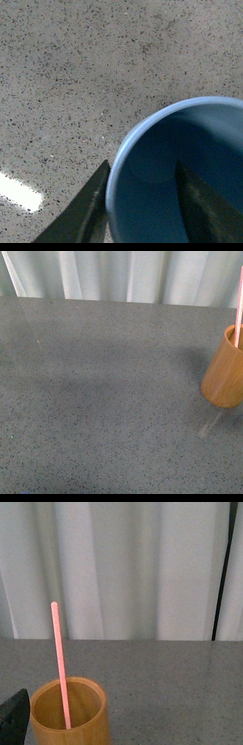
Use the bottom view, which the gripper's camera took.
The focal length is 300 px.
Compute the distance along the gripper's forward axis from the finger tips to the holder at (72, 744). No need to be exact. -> Around 12 cm forward.
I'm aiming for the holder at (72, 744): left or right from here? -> Left!
